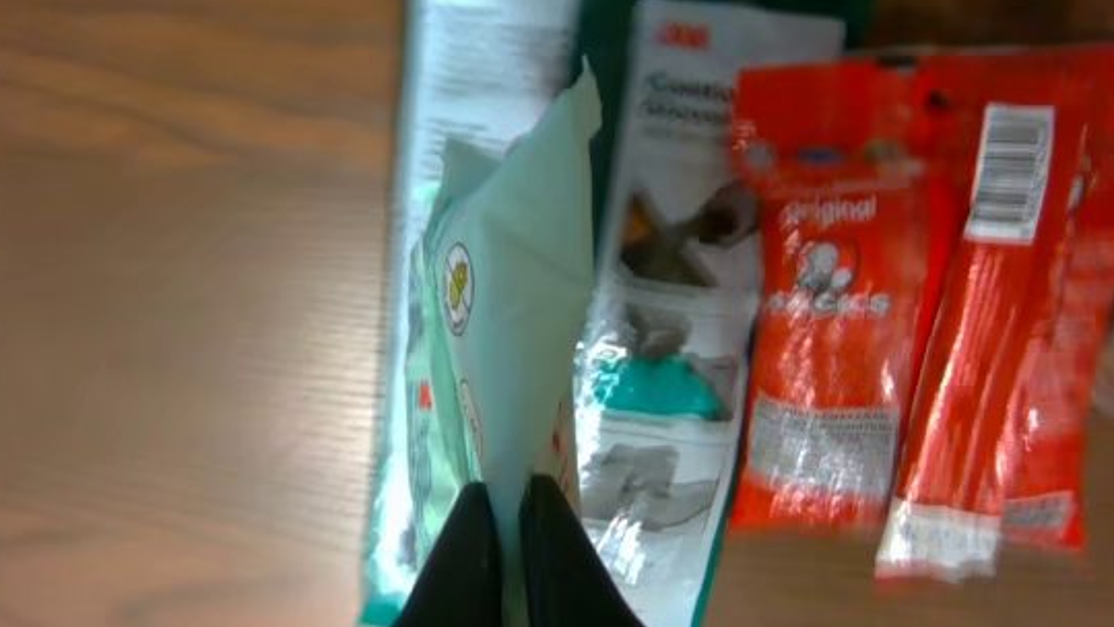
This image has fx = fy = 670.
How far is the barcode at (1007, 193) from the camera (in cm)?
16.8
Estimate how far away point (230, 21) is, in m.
0.23
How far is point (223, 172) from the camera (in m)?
0.24
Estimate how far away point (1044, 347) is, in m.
0.18
